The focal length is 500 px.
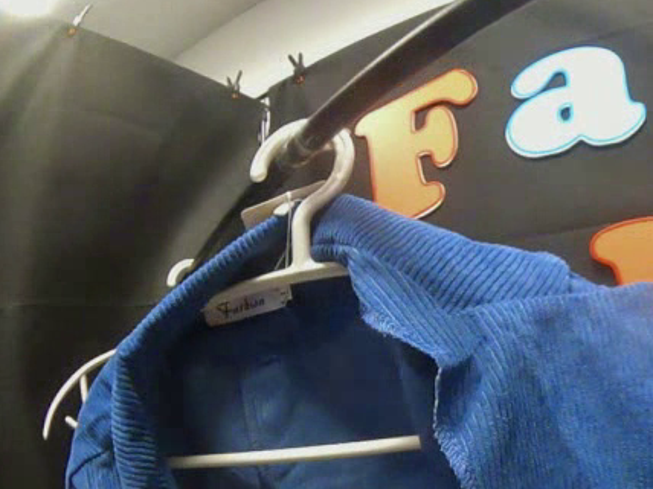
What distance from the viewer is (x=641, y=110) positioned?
636 mm

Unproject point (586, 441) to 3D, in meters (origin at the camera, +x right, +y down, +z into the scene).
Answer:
(0.113, 0.102, 0.181)

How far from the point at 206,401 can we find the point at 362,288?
16.3 cm

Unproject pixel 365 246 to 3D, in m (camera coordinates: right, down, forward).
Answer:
(0.019, 0.001, 0.240)

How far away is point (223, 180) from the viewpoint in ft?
3.540

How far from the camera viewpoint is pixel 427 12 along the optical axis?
102.0cm

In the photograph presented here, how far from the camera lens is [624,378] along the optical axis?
18.7cm

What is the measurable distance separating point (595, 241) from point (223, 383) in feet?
1.868

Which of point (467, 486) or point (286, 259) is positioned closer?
point (467, 486)

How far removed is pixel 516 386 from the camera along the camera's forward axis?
17.8 cm

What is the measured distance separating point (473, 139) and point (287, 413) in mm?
692

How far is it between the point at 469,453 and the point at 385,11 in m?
1.250

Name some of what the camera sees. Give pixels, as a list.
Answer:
- white hanger [301, 217]

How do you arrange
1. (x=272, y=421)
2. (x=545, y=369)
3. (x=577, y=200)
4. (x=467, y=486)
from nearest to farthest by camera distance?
(x=467, y=486)
(x=545, y=369)
(x=272, y=421)
(x=577, y=200)

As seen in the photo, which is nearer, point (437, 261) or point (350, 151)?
point (437, 261)

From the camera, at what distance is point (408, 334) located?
0.187 metres

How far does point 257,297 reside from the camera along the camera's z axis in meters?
0.304

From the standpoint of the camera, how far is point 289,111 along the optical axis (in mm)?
1087
